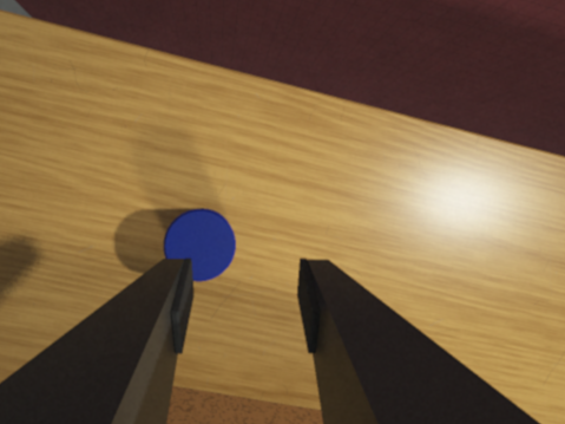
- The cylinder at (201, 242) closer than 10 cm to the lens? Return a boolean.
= false
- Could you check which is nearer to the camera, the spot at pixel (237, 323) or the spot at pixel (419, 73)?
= spot at pixel (237, 323)
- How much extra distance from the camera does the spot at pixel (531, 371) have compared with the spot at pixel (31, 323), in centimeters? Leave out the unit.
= 6.3
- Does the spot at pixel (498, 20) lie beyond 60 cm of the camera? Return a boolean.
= false
